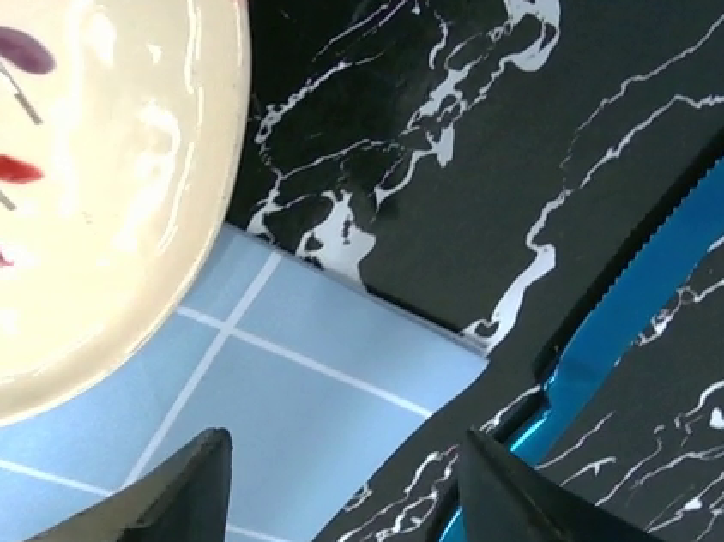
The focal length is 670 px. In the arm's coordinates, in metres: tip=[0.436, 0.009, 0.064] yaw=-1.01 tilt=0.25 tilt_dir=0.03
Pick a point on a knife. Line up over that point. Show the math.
Knife: at (699, 220)
Going straight down, the gripper lands at: (319, 312)
Error right in the picture ≈ 0.104 m
Error up in the picture ≈ 0.023 m
Picture right, in the arm's axes = (cos(yaw), sin(yaw)) = (cos(-1.01), sin(-1.01)) = (0.532, -0.847)
Picture up, in the arm's axes = (-sin(yaw), cos(yaw)) = (0.847, 0.532)
Move = error right * picture right + error up * picture up = 0.104 * (0.532, -0.847) + 0.023 * (0.847, 0.532) = (0.075, -0.076) m
New position = tip + move = (0.436, 0.009) + (0.075, -0.076) = (0.511, -0.067) m
Length of the move = sqrt(0.075^2 + (-0.076)^2) = 0.107 m
Lined up to begin with (within 0.02 m)? 0.107 >= 0.02, so no
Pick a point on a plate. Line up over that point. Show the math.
Plate: at (21, 108)
Going straight down, the gripper lands at: (319, 312)
Error right in the picture ≈ -0.061 m
Error up in the picture ≈ 0.062 m
Picture right, in the arm's axes = (cos(yaw), sin(yaw)) = (cos(-1.01), sin(-1.01)) = (0.532, -0.847)
Picture up, in the arm's axes = (-sin(yaw), cos(yaw)) = (0.847, 0.532)
Move = error right * picture right + error up * picture up = -0.061 * (0.532, -0.847) + 0.062 * (0.847, 0.532) = (0.020, 0.085) m
New position = tip + move = (0.436, 0.009) + (0.020, 0.085) = (0.456, 0.094) m
Length of the move = sqrt(0.020^2 + 0.085^2) = 0.087 m
Lined up to begin with (within 0.02 m)? 0.087 >= 0.02, so no
